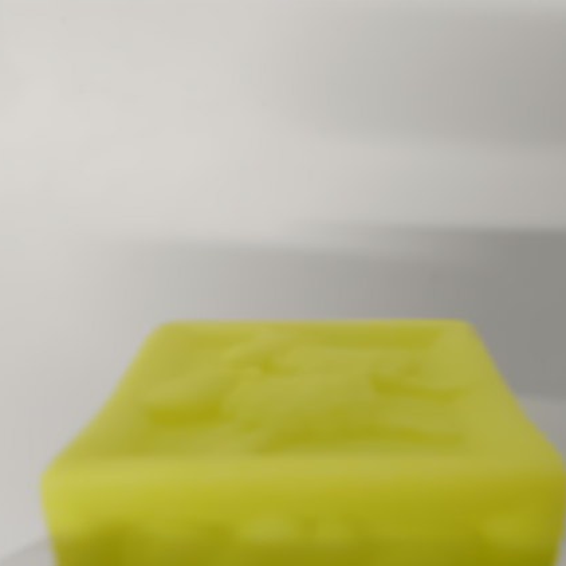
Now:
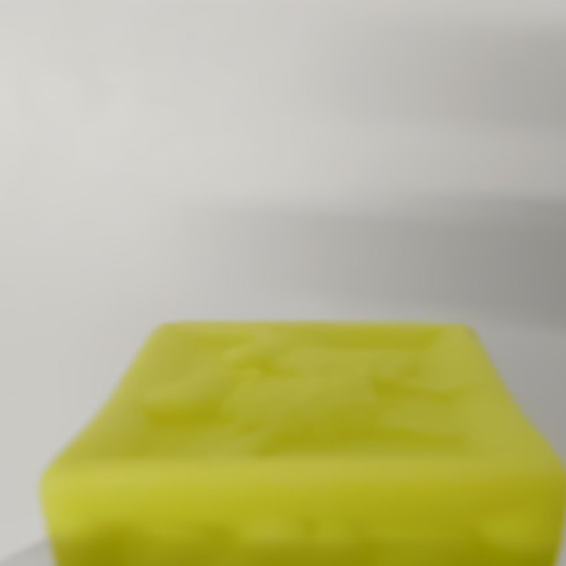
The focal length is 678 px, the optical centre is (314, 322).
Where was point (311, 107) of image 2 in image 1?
[304, 100]
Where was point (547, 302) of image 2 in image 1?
out of view
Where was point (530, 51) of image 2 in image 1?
out of view
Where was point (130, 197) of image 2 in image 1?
[52, 226]
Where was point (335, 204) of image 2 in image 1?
[338, 235]
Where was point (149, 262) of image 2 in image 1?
[81, 314]
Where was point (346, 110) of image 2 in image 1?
[354, 104]
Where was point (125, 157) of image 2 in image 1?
[43, 171]
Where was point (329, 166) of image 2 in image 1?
[329, 183]
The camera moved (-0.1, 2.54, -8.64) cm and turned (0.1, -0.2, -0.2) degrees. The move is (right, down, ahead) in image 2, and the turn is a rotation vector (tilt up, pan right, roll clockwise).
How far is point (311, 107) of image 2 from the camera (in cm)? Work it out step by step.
Same point in image 1: (304, 100)
Lens distortion: small
Corrected for the turn = (304, 100) rotated by (-0.1, 0.2, 0.2) degrees = (307, 101)
Parallax in y = 101 - 107 = -6 px, too small to triangulate
Depth by eye: about 29.5 cm
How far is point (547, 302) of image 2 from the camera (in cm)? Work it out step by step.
Same point in image 1: out of view, so can't triangulate
Depth by eye: about 31.3 cm
